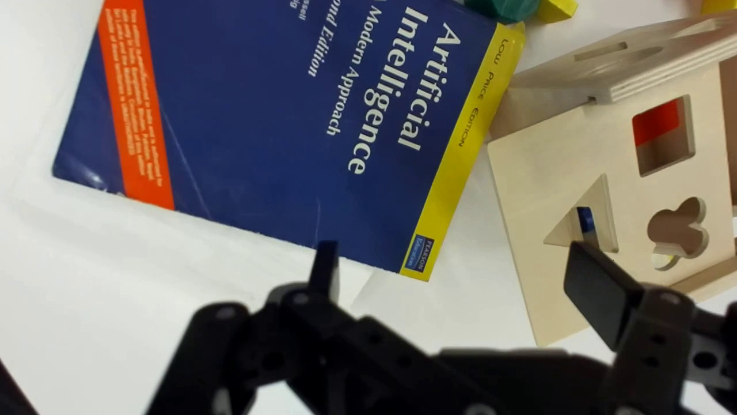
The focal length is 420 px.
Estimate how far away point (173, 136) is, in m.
0.246
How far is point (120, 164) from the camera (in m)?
0.240
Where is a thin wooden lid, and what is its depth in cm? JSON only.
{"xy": [628, 198], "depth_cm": 23.0}
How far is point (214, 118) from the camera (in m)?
0.251
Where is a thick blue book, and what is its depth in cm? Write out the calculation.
Position in the image: (259, 114)
Edge pixels: (92, 43), (478, 152)
Apparent size = sqrt((478 - 92)**2 + (152 - 43)**2) = 401 px
Actual size ~ 24.2 cm
Distance from the camera = focal length * actual size / apparent size = 420 * 24.2 / 401 = 25.3 cm
